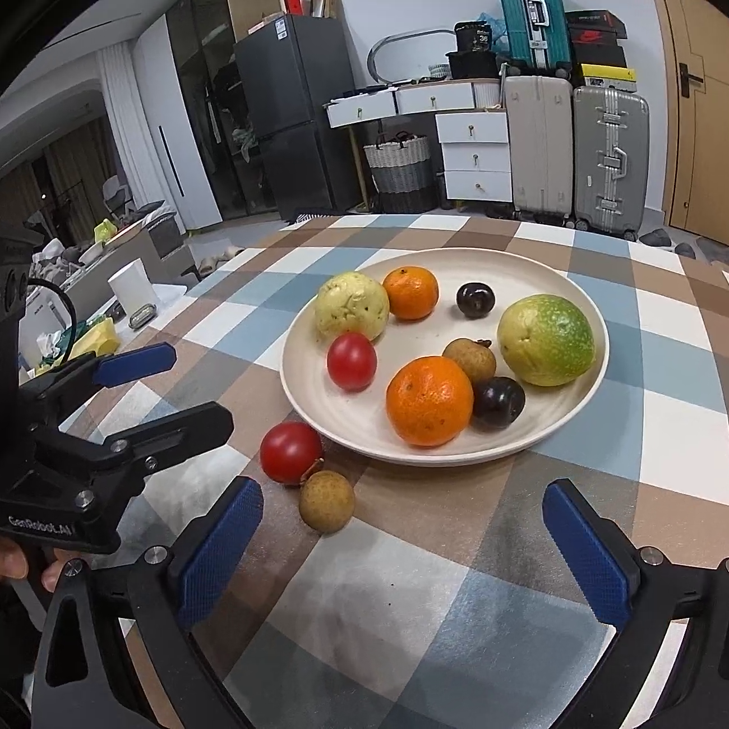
Question: If the wrist turned the camera toward the cream plate seen at (526, 270), would it be turning right or left?
(A) right
(B) left
Answer: (A)

Question: Which is nearer to bumping into the bottom border of the picture: the red tomato seen at (351, 360) or the loose longan?
(A) the red tomato
(B) the loose longan
Answer: (B)

Question: Rotate this image 180 degrees: would the loose longan then appear lower than the red tomato seen at (351, 360)?
(A) yes
(B) no
Answer: (B)

